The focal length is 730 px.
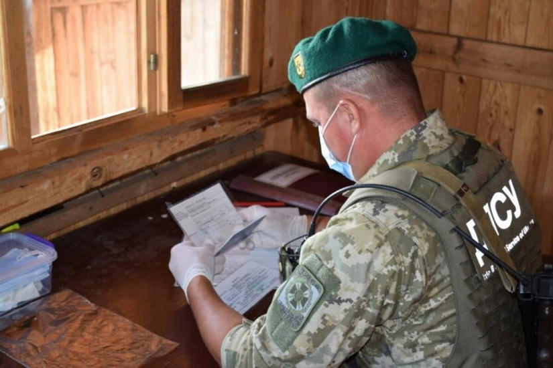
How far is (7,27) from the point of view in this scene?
63.0 inches

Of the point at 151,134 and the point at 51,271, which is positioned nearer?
the point at 51,271

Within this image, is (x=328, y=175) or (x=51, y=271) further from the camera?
(x=328, y=175)

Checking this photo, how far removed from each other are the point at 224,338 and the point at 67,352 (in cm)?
32

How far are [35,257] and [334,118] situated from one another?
73cm

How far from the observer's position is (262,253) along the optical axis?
1793 mm

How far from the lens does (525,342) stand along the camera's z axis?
4.18ft

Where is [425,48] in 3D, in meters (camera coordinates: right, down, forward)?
(0.55, -0.50, 2.71)

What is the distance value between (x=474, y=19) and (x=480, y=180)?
1.46m

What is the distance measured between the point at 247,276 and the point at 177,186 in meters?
0.63

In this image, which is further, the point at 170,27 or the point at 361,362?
the point at 170,27

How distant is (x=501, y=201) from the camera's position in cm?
132

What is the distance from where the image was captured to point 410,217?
1176 mm

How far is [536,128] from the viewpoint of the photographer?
2545mm

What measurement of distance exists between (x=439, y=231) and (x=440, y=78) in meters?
1.64

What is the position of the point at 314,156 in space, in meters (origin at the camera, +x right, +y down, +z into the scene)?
(0.15, -0.11, 2.79)

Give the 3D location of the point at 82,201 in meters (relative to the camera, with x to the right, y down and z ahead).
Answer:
(-0.51, 0.05, 1.91)

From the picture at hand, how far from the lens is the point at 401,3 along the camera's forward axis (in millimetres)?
2727

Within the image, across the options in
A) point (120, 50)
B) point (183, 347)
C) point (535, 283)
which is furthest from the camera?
point (120, 50)

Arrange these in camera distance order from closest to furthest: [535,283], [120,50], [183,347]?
[535,283]
[183,347]
[120,50]

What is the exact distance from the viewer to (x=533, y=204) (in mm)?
2613

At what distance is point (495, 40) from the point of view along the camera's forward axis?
2.56 meters

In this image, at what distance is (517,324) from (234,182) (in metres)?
1.11
